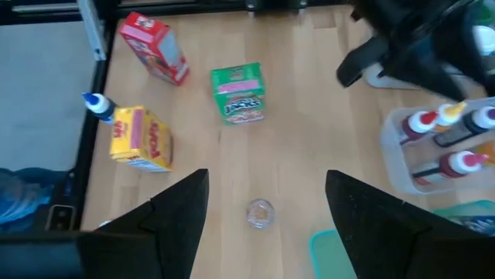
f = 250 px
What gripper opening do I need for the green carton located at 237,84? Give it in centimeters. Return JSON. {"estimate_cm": 7}
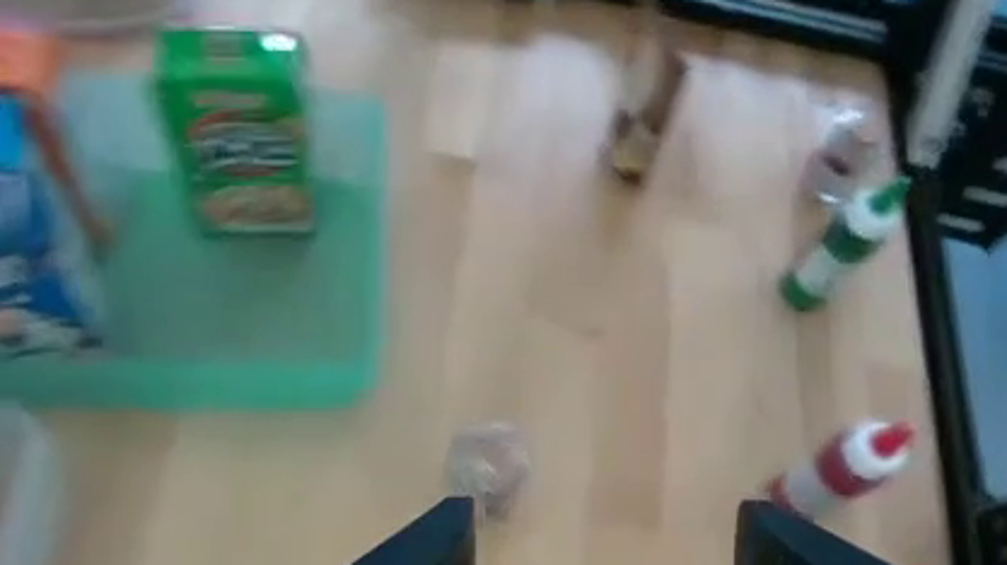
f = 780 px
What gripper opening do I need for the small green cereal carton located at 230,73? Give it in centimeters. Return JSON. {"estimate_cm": 7}
